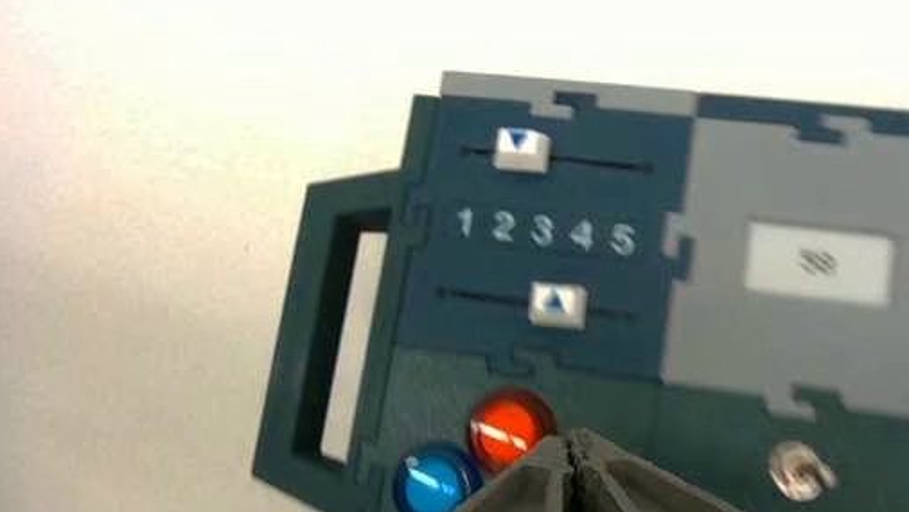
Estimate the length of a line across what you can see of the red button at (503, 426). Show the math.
Actual span: about 3.2 cm
Edge pixels: (469, 451), (542, 398)
Span in the image = sqrt((542 - 469)^2 + (451 - 398)^2) = 90 px
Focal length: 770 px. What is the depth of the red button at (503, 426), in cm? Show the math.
Depth = focal length * actual span / span in the image = 770 * 3.2 / 90 = 27.4 cm
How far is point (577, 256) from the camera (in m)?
0.286
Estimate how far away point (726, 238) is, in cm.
28.0
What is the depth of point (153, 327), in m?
0.406
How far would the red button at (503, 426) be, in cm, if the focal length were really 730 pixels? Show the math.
Depth = focal length * actual span / span in the image = 730 * 3.2 / 90 = 26.0 cm
